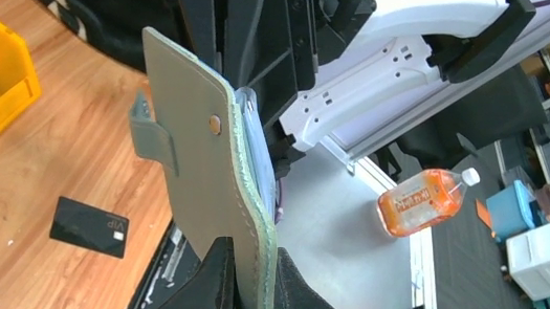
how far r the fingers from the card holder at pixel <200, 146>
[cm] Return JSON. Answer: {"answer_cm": 3.8}
